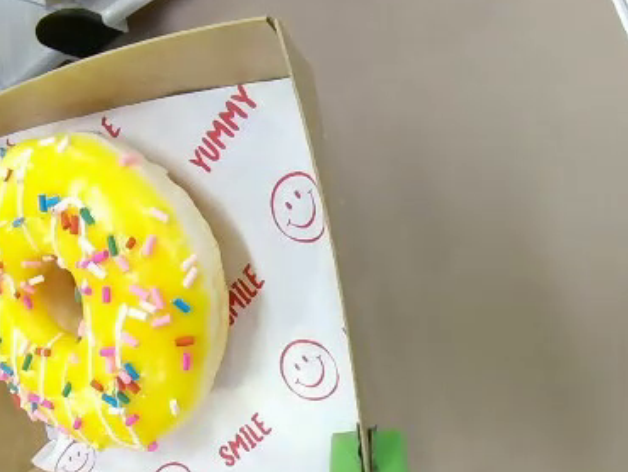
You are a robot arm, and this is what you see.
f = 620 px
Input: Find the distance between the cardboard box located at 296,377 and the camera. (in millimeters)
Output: 170
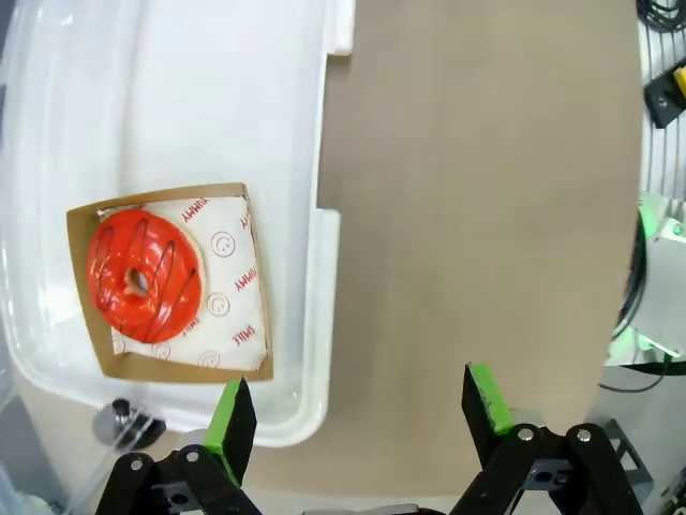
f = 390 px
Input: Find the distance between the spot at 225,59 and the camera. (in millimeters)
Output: 235
